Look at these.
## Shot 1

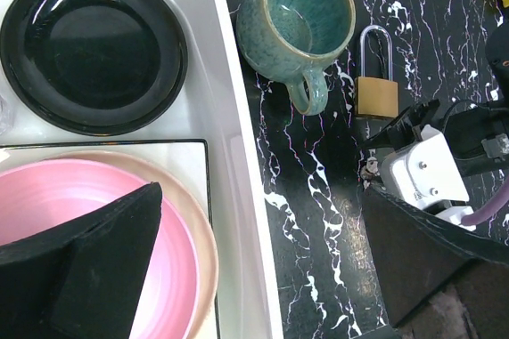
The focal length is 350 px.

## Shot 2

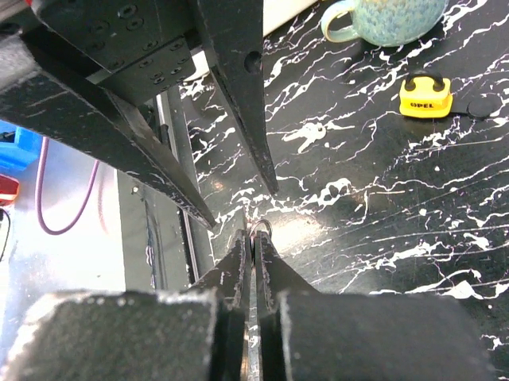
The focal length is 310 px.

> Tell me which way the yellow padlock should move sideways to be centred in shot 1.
Left
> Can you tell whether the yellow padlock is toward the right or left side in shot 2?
Right
